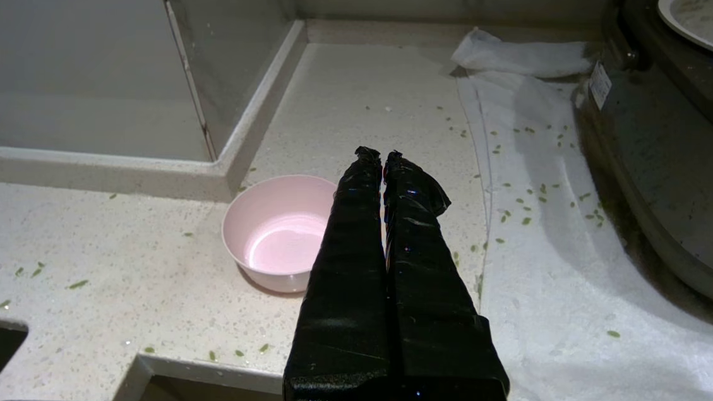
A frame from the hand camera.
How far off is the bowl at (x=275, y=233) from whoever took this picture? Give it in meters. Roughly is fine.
0.42 m
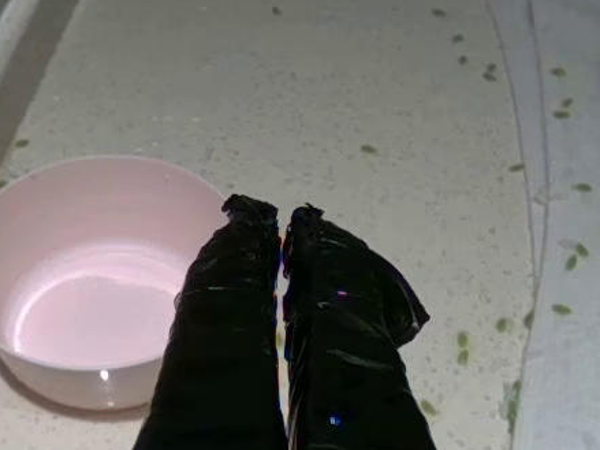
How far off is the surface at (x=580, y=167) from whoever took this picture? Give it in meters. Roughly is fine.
0.49 m
